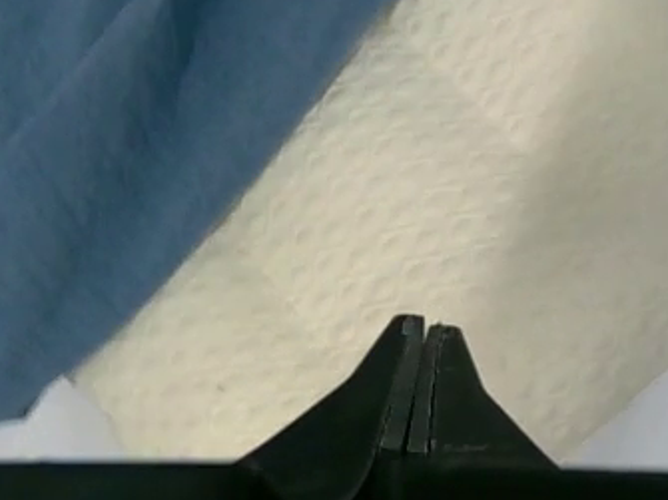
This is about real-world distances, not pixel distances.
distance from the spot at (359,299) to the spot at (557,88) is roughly 0.125 meters
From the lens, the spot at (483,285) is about 0.323 meters away.
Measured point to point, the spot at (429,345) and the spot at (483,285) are 0.202 meters apart.
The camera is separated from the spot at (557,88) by 0.330 meters.
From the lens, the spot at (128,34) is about 0.347 meters away.
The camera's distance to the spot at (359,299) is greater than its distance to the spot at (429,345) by 0.208 meters.
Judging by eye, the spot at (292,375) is 0.334 meters from the camera.
